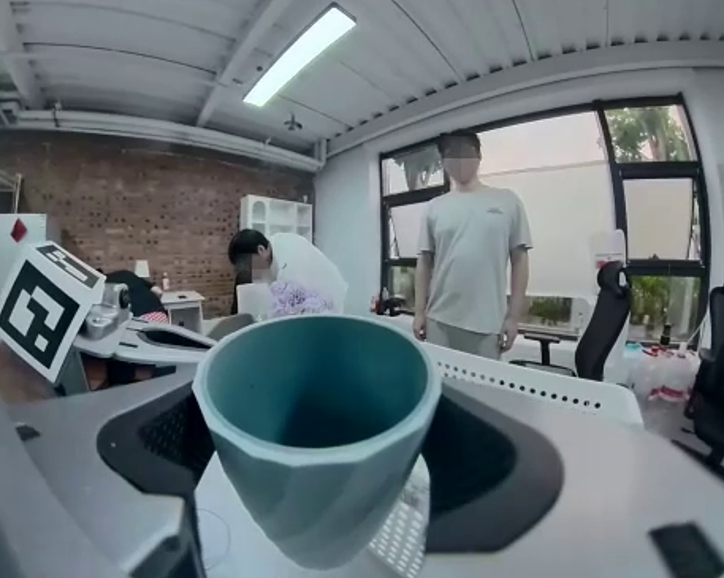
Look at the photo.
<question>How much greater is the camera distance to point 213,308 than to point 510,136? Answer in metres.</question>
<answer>0.6</answer>
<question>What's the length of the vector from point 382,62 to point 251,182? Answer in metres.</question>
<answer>2.2</answer>
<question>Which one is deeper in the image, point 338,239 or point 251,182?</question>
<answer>point 338,239</answer>
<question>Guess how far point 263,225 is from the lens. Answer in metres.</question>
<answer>2.8</answer>
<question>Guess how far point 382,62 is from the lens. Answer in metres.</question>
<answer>1.6</answer>
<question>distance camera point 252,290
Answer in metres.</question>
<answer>2.4</answer>
